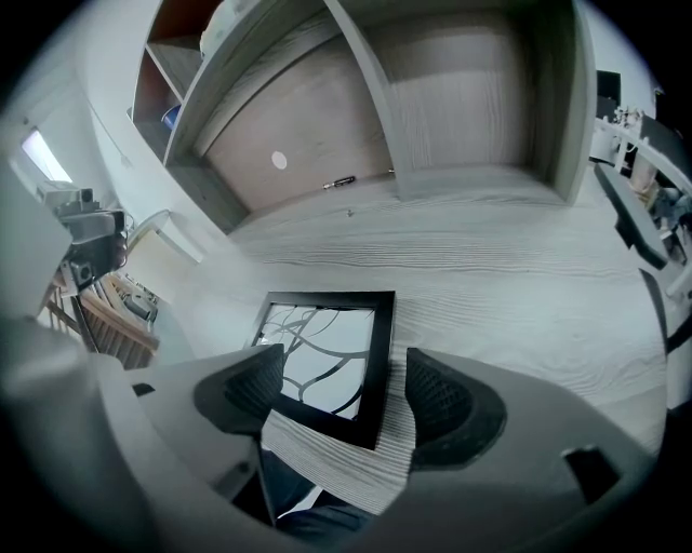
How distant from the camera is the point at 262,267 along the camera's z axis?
0.27 metres

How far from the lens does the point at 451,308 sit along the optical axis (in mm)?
115

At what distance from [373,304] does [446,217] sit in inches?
5.57

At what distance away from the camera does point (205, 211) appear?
461 millimetres

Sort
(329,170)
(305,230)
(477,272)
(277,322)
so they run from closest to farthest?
1. (477,272)
2. (277,322)
3. (305,230)
4. (329,170)

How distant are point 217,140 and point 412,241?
0.61m

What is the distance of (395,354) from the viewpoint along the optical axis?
11.3 cm

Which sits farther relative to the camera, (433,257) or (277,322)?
(277,322)

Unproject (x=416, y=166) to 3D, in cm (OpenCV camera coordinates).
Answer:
(14.8, -21.0, 27.7)

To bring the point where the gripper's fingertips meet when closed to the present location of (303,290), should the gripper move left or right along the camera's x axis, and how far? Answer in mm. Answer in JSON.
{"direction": "left", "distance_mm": 42}

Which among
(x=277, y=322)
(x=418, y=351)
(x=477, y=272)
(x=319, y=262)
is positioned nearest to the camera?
(x=418, y=351)

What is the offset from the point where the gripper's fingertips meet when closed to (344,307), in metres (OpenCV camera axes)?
(0.008, -0.019, 0.045)

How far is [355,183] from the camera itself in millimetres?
343

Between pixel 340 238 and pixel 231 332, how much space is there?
0.689 ft

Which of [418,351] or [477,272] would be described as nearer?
[418,351]

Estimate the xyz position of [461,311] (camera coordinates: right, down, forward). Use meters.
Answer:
(0.093, 0.032, 0.110)

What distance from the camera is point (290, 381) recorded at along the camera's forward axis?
124mm

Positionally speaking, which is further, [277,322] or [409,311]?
[277,322]

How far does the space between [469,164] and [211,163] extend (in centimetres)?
75.8

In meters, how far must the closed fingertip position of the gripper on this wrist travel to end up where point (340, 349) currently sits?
0.03

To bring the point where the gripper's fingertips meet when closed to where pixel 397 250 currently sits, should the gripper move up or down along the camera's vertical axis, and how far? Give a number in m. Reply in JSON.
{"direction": "up", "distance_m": 0.077}

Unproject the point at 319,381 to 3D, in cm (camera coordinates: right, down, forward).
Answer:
(-1.9, 9.0, 11.6)

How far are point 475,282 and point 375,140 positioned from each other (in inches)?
12.20

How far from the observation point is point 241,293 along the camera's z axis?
9.89 inches

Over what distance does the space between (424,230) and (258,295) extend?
9.55 inches

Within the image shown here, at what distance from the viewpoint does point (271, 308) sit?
0.19 m

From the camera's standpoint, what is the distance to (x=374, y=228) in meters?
0.21
